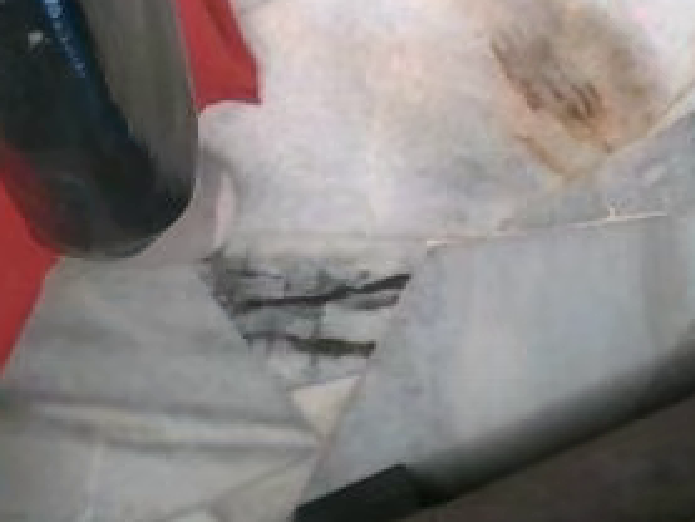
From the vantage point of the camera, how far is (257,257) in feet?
2.792

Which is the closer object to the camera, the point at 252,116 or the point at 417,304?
the point at 252,116

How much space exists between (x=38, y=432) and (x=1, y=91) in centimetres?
92.0

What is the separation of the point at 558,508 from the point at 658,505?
8.6 cm

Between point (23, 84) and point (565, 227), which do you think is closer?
point (23, 84)

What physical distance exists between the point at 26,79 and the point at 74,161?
1.1 centimetres

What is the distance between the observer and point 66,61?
64mm

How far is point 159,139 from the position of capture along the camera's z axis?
0.275 ft

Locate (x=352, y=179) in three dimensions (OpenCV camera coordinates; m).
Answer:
(0.005, -0.068, 0.821)

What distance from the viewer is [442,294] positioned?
897mm

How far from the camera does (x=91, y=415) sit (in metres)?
0.926

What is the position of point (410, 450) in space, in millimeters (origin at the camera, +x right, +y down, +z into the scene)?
(63, 190, 1000)

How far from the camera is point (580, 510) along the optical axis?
2.782ft

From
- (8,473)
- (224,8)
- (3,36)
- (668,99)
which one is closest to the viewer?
(3,36)

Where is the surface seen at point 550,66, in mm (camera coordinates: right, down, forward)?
(163, -156, 784)

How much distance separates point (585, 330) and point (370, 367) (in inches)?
8.20

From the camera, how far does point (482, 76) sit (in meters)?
0.783

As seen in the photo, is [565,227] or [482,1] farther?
[565,227]

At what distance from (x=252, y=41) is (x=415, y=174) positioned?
17.8 centimetres

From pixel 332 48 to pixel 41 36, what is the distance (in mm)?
709

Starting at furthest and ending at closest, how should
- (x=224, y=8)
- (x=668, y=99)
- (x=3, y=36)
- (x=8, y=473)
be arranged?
(x=8, y=473) > (x=668, y=99) > (x=224, y=8) > (x=3, y=36)

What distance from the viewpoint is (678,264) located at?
2.982ft

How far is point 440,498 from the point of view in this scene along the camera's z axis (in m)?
1.033
